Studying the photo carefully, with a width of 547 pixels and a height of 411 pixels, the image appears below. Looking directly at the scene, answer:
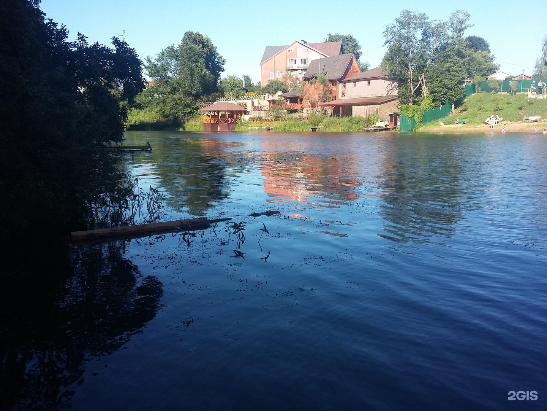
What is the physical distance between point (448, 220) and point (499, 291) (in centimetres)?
506

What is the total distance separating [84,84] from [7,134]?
6.36 meters

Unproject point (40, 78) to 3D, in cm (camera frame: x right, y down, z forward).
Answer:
(-527, -288, 984)

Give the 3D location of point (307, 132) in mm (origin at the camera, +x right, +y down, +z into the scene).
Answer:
(5174, -11070, 66188)

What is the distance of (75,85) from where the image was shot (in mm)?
14109

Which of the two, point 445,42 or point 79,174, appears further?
point 445,42

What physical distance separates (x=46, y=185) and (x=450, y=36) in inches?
2590

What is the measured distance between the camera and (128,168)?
25484 millimetres

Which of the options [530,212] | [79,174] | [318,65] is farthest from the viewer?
[318,65]

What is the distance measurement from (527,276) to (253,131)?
65764mm

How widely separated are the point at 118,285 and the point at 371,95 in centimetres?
6562

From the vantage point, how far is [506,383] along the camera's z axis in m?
5.04

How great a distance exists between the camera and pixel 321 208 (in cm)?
1419

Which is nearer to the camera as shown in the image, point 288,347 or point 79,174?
point 288,347

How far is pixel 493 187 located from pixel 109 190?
48.8 ft

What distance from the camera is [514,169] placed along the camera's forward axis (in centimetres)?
2278

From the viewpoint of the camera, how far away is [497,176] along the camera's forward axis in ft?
68.8

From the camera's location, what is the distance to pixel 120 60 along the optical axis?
49.0 feet

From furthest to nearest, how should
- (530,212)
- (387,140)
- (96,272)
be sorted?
(387,140) > (530,212) > (96,272)

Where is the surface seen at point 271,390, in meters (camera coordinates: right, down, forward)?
(-0.02, 2.11, 4.97)

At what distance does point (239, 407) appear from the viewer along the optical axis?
472 cm

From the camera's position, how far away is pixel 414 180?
786 inches

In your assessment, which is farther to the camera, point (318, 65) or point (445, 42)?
point (318, 65)
